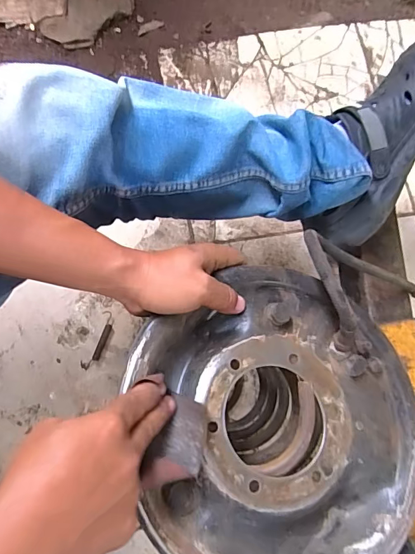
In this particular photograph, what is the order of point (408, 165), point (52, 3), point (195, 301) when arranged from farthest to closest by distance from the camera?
1. point (52, 3)
2. point (408, 165)
3. point (195, 301)

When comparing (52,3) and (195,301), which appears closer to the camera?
(195,301)

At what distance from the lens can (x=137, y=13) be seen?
0.767 m

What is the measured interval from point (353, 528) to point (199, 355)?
0.190 meters

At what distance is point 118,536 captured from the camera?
0.850 ft

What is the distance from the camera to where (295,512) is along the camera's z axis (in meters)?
0.370

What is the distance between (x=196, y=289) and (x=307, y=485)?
189mm

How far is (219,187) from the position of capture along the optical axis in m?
0.460

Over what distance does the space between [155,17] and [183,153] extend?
20.31 inches

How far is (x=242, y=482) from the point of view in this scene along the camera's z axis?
0.360m

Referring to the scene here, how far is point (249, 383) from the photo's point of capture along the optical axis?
0.683m

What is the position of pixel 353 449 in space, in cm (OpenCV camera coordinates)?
(12.0, 14.9, 39.7)

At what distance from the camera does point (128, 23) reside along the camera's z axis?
760 mm

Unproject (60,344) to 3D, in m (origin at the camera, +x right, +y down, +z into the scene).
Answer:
(-0.242, 0.105, 0.637)

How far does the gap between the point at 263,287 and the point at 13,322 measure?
1.385 feet

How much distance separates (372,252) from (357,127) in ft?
0.570

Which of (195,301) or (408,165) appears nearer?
(195,301)

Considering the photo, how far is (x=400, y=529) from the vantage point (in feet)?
1.241

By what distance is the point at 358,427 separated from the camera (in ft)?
1.322

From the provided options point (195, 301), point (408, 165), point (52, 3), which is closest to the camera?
point (195, 301)

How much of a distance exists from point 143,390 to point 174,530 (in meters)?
0.107

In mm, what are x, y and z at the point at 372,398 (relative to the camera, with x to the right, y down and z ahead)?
(142, 108, 414)
